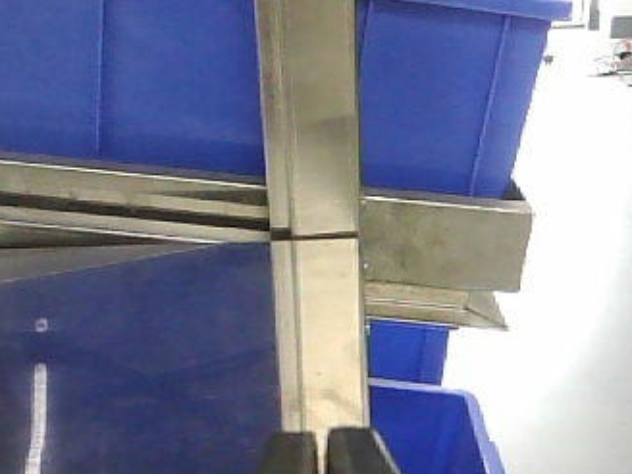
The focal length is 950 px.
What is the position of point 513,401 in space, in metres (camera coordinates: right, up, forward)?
(0.426, -0.358, 2.051)

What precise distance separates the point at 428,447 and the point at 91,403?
0.92 m

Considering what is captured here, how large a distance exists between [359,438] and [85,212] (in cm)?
59.4

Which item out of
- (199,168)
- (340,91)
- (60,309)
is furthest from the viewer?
(199,168)

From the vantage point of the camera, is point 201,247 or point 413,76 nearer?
point 201,247

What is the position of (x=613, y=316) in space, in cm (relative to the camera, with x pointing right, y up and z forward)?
(75.0, -20.3, 240.3)

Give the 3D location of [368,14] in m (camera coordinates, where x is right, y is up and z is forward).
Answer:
(0.038, 0.159, 0.685)

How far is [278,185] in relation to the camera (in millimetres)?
640

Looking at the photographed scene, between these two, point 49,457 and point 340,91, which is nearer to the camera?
point 49,457

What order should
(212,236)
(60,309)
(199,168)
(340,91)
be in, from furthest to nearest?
(199,168), (212,236), (340,91), (60,309)

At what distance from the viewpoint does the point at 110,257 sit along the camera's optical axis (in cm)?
62.9

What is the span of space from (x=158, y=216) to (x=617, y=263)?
2.25m

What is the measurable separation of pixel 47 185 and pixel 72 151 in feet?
0.16

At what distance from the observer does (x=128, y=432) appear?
1.415ft

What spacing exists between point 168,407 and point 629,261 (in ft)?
8.10

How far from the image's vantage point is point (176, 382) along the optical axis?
47.2 centimetres

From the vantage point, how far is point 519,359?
2218 millimetres

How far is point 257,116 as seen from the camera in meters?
0.71

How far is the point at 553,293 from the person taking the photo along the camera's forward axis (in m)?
2.55

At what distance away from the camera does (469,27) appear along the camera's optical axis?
0.69m

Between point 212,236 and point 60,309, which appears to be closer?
point 60,309

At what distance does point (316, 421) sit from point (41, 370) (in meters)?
0.15

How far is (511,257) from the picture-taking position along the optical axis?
71.0 cm
